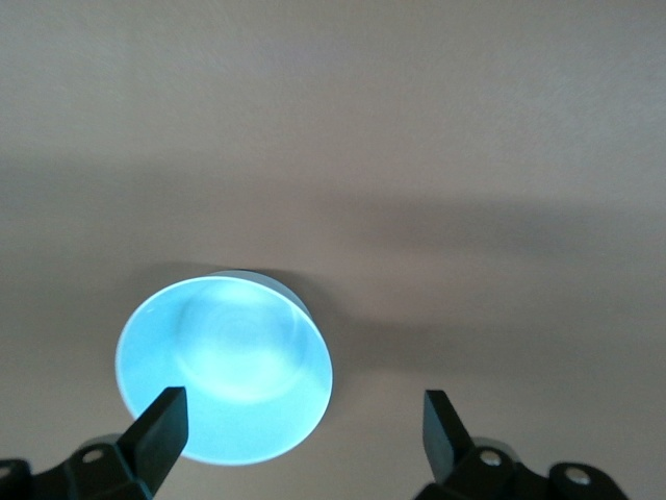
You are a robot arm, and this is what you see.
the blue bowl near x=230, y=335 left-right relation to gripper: left
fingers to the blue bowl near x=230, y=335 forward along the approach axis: 3.9 in
